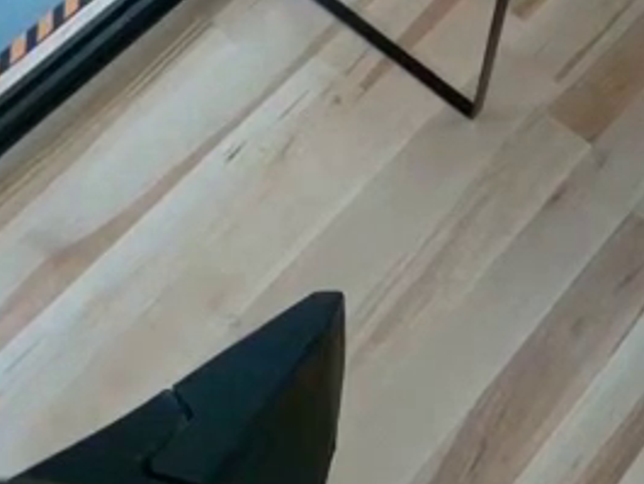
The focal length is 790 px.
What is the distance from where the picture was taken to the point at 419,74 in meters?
0.511

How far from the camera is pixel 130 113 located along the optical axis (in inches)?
20.50

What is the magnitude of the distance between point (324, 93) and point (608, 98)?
0.615 feet

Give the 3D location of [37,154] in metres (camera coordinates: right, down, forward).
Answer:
(-0.174, -0.055, 0.518)

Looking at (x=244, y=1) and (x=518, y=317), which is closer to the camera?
(x=518, y=317)

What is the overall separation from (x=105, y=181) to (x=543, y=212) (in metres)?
0.271

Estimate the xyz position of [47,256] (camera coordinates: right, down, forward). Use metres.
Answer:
(-0.160, 0.008, 0.497)

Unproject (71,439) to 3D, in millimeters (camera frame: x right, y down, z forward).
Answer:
(-135, 107, 464)

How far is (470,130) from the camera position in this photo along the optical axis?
1.632ft

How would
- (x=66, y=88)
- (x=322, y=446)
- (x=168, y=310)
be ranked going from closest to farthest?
(x=322, y=446)
(x=168, y=310)
(x=66, y=88)

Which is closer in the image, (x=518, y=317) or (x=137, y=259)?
(x=518, y=317)

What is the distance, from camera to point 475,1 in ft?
1.728

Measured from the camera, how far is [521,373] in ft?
1.471

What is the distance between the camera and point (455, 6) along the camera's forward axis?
526 mm

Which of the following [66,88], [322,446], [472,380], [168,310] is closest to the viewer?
[322,446]

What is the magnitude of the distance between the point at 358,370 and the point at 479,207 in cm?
12.3

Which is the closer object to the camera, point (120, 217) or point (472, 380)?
point (472, 380)

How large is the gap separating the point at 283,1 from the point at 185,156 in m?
0.128

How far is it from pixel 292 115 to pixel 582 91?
19.1 cm

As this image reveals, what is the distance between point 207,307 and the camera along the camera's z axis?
1.570 feet

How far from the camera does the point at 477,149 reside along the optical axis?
1.617 ft

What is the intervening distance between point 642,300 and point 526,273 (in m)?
0.072

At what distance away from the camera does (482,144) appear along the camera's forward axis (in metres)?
0.494
